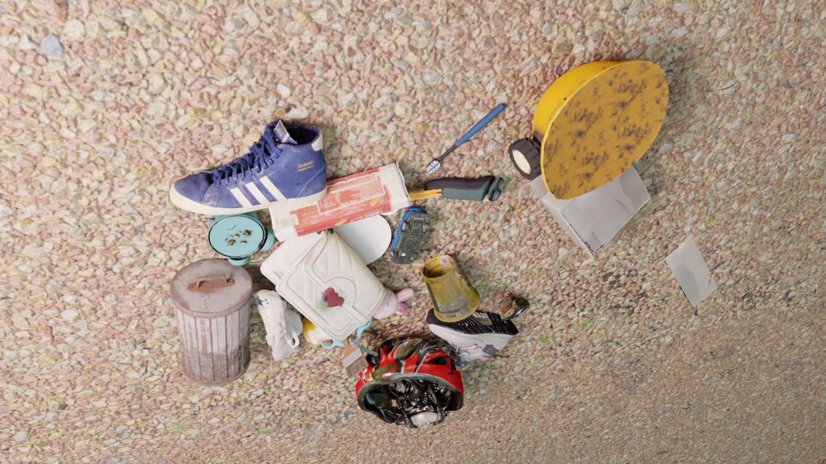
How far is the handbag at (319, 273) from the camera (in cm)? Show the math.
Edge pixels: (284, 241), (366, 323)
True size across the line of sight ≈ 20.3 cm
Apparent size = √((366 - 284)² + (323 - 241)²) = 116 px
Focal length ≈ 590 px
Depth = focal length × true size / apparent size = 590 × 20.3 / 116 = 103.2 cm
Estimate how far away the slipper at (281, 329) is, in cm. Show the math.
Edge pixels: (265, 289), (285, 358)
True size across the line of sight ≈ 12.8 cm
Apparent size = √((285 - 265)² + (358 - 289)²) = 72 px
Depth = focal length × true size / apparent size = 590 × 12.8 / 72 = 104.9 cm
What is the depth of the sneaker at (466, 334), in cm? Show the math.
Edge pixels: (428, 325), (518, 330)
True size across the line of sight ≈ 19.5 cm
Apparent size = √((518 - 428)² + (330 - 325)²) = 90 px
Depth = focal length × true size / apparent size = 590 × 19.5 / 90 = 127.8 cm
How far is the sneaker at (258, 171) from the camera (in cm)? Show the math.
Edge pixels: (169, 192), (326, 163)
True size across the line of sight ≈ 23.3 cm
Apparent size = √((326 - 169)² + (192 - 163)²) = 160 px
Depth = focal length × true size / apparent size = 590 × 23.3 / 160 = 85.9 cm
